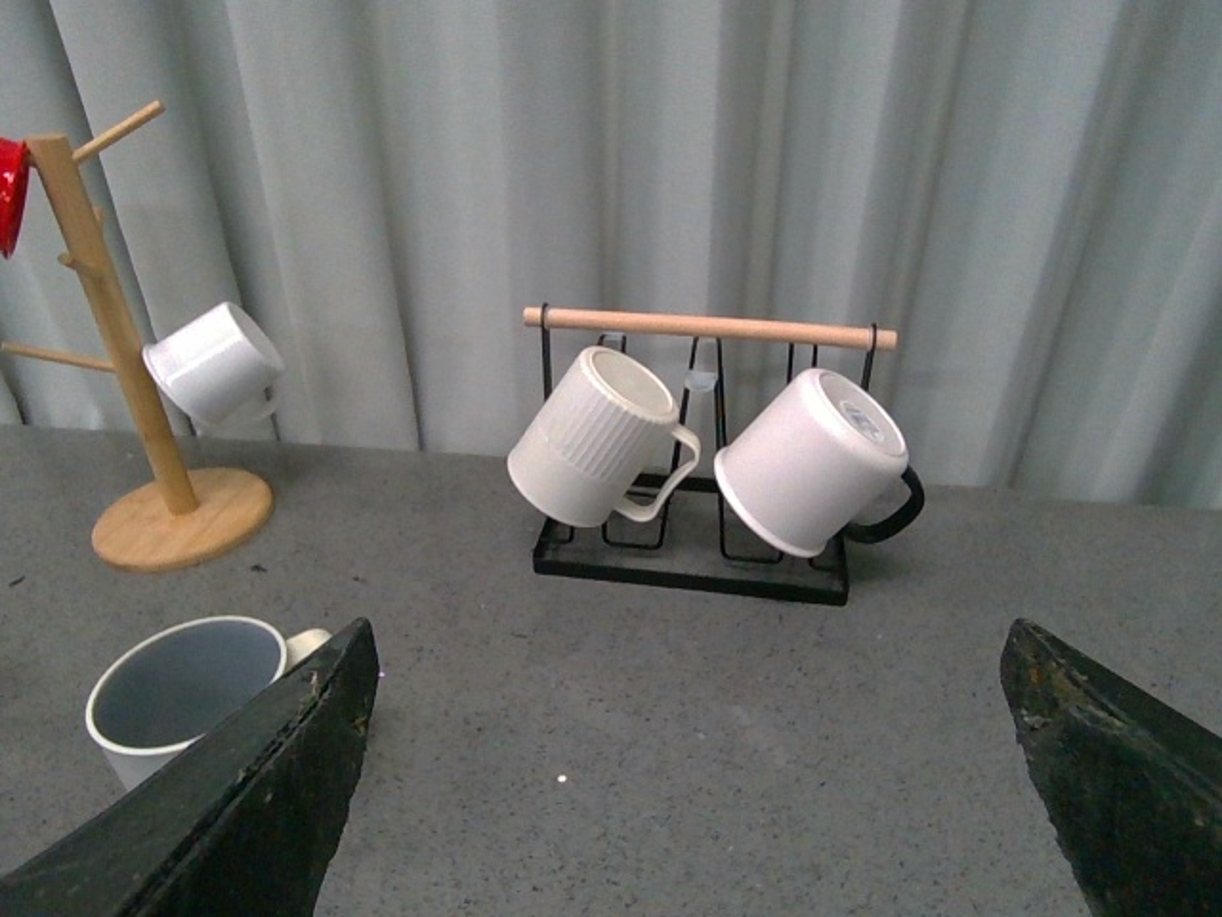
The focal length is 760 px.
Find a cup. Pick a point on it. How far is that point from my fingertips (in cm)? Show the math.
Where the fingertips would meet: at (671, 638), depth ≈ 10.0 cm
Cup: at (608, 415), depth ≈ 46.9 cm
Forward = object depth − fingertip depth = 46.9 − 10.0 = 36.9 cm
Right of the fingertips ≈ -1.0 cm
Down from the fingertips ≈ -5.5 cm
Total distance = √(forward² + right² + down²) = √(36.9² + (-1.0)² + (-5.5)²) = 37.3 cm
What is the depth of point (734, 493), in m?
0.485
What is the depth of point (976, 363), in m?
0.626
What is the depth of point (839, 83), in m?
0.542
